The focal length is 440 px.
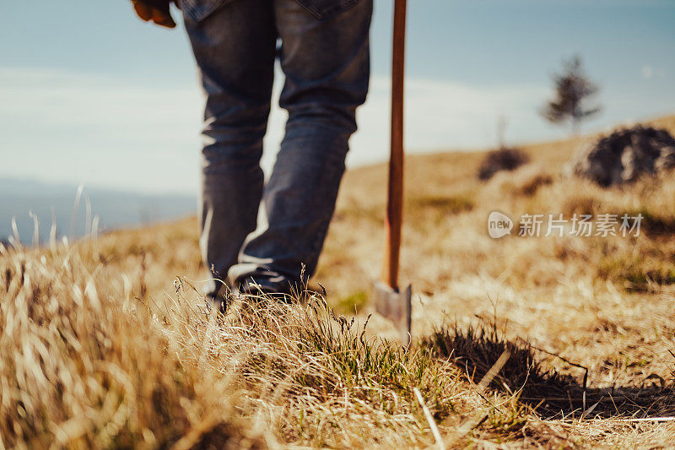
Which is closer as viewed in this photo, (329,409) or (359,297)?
(329,409)

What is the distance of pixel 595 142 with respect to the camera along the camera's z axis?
4.18 metres

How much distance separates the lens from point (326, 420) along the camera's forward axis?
31.8 inches

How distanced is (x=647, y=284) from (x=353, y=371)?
1.66 meters

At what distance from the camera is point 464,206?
5.27 meters

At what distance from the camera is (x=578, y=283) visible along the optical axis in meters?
2.10

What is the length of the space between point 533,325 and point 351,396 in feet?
3.57

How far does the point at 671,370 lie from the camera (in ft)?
3.94

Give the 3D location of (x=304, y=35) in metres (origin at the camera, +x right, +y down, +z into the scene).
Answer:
(-0.10, -0.58, 1.35)

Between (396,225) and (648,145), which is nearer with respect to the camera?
(396,225)

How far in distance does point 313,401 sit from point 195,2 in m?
1.29

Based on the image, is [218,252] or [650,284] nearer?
[218,252]

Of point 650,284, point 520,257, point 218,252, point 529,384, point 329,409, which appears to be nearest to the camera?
point 329,409

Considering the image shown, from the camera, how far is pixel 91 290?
717 mm

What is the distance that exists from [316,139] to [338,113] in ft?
0.42

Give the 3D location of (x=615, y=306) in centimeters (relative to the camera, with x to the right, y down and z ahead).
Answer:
(109, 32, 174)

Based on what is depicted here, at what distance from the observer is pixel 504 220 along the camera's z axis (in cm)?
354

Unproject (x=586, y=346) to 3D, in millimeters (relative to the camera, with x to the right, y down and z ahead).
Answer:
(822, 401, 1455)

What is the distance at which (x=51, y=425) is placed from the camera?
0.57 meters

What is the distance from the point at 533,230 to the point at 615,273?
104 cm

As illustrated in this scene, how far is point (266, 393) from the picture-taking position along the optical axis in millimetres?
850

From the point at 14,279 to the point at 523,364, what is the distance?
3.89 feet

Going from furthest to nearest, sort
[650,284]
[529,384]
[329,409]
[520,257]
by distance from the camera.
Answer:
1. [520,257]
2. [650,284]
3. [529,384]
4. [329,409]
